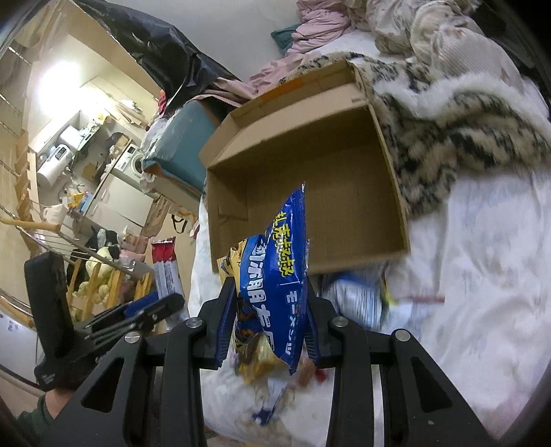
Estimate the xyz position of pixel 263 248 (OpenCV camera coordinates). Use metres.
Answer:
(-0.002, 0.010, 0.104)

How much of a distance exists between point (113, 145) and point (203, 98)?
2.398 metres

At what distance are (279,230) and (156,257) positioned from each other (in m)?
0.168

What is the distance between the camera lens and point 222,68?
0.808 metres

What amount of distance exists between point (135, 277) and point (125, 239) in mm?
833

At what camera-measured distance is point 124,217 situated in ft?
7.249

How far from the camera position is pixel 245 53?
1179 mm

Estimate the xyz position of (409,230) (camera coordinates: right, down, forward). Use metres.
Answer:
(0.203, 0.003, 0.254)

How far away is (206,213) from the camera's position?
610mm

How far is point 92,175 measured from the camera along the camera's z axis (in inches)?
85.75

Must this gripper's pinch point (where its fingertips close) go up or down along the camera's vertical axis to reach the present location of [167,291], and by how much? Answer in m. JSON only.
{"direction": "down", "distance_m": 0.029}

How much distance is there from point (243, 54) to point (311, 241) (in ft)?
5.229

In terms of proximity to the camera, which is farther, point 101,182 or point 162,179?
point 101,182

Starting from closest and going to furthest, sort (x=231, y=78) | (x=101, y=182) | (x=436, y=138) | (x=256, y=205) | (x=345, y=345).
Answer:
(x=345, y=345) < (x=436, y=138) < (x=256, y=205) < (x=231, y=78) < (x=101, y=182)

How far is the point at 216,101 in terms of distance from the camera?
84.4cm

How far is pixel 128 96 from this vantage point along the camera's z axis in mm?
2375

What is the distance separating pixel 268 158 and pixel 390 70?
1.071 feet

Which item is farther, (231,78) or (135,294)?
(135,294)

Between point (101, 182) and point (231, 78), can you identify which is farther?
point (101, 182)

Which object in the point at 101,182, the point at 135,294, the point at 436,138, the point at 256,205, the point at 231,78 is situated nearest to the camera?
the point at 436,138

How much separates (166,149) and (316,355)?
0.685 metres

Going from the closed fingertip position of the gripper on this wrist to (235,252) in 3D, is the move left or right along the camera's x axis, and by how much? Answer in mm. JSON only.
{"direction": "left", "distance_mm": 18}

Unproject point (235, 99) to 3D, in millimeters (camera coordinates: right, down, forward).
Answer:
(-146, -598, 844)

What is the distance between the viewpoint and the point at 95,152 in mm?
2250

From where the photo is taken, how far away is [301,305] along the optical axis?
0.277ft

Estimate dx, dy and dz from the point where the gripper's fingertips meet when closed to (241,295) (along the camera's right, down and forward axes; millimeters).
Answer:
(-14, -4, -28)

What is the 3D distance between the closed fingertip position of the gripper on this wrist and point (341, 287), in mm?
130
